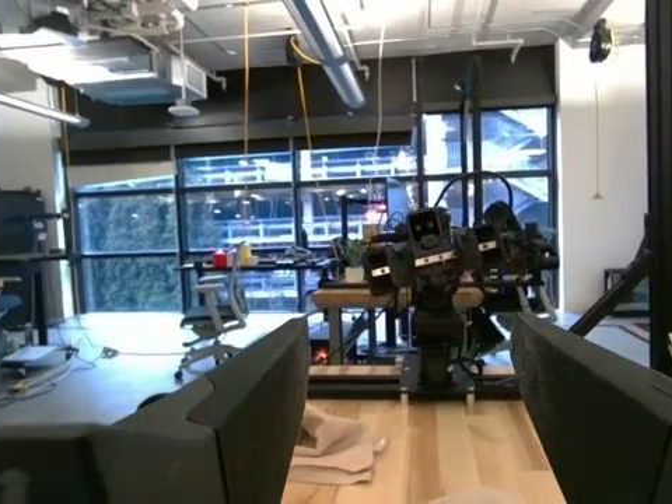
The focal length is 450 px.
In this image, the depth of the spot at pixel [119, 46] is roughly 4.2 m.
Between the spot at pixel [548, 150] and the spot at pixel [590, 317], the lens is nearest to the spot at pixel [590, 317].
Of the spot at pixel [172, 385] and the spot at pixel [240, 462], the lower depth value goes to the spot at pixel [240, 462].
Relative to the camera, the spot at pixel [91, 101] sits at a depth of 5.4 m.
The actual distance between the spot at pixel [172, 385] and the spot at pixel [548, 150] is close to 4.3 m.
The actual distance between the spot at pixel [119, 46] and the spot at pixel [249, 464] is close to 5.0 m.
